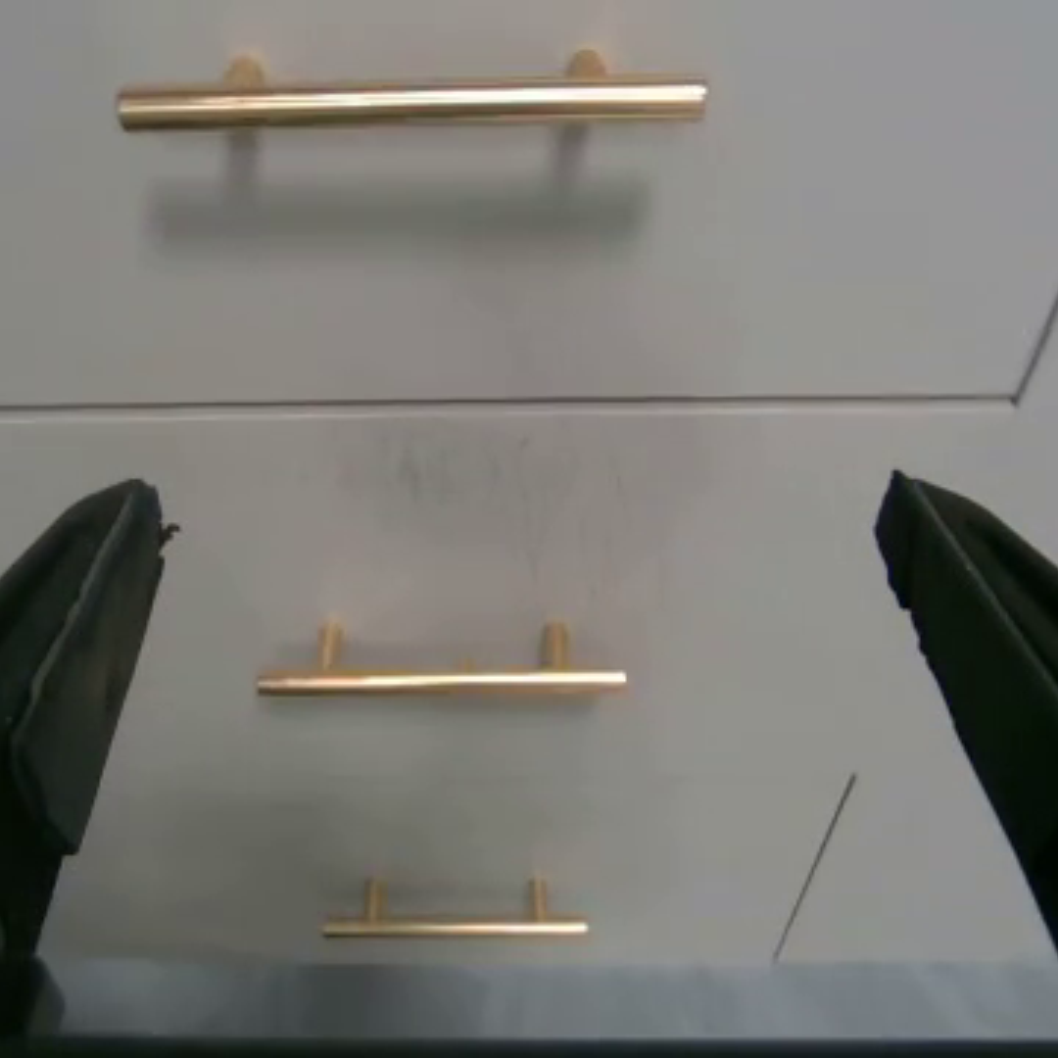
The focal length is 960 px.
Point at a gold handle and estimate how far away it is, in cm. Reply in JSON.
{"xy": [286, 680], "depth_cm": 45.5}
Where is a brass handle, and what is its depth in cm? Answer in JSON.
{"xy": [592, 92], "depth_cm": 25.5}
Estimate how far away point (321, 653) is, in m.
0.454
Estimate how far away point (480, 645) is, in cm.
45.8
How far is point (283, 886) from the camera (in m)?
0.633
